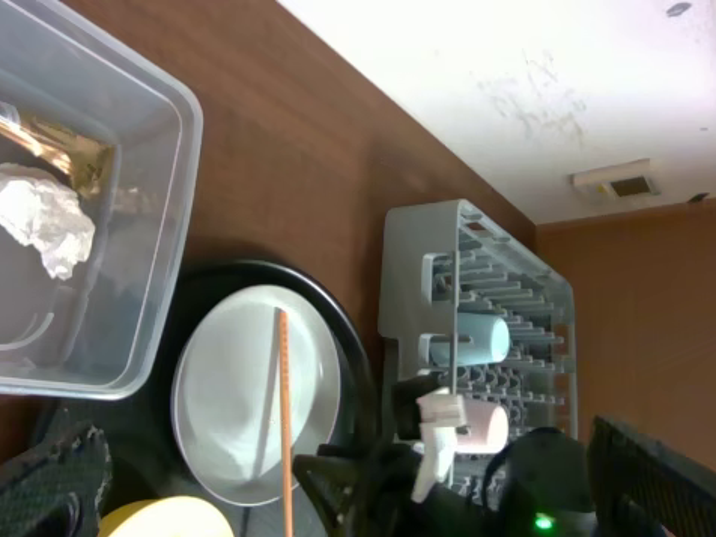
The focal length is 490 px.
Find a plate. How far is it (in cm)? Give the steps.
Pixel: (226, 427)
Edge pixels: (190, 467), (321, 315)
Apparent span = sqrt((321 - 190)^2 + (467 - 315)^2) = 201 px
True span ≈ 18.2 cm
Distance from the camera = focal length * true span / apparent span = 490 * 18.2 / 201 = 44.4 cm
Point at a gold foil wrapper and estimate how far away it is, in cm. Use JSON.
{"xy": [80, 157], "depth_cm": 31.5}
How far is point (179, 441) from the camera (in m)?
0.358
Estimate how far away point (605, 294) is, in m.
0.998
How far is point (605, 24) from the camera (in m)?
0.526
